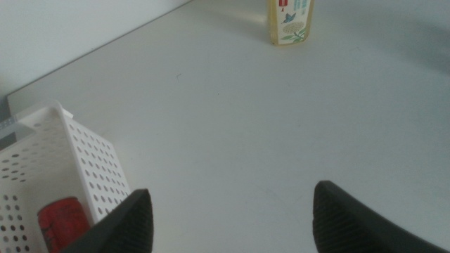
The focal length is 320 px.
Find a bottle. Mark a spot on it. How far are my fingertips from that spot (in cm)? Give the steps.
Where the fingertips would meet: pixel (235, 209), depth ≈ 11.9 cm
Bottle: pixel (290, 11), depth ≈ 43.1 cm
Forward = object depth - fingertip depth = 43.1 - 11.9 = 31.2 cm
Right of the fingertips ≈ 8.4 cm
Down from the fingertips ≈ -18.6 cm
Total distance = sqrt(forward^2 + right^2 + down^2) = sqrt(31.2^2 + 8.4^2 + (-18.6)^2) = 37.3 cm
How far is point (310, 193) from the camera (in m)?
0.425
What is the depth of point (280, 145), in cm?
45.1
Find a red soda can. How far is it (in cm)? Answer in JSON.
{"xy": [61, 216], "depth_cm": 40.7}
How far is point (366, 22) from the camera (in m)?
0.479
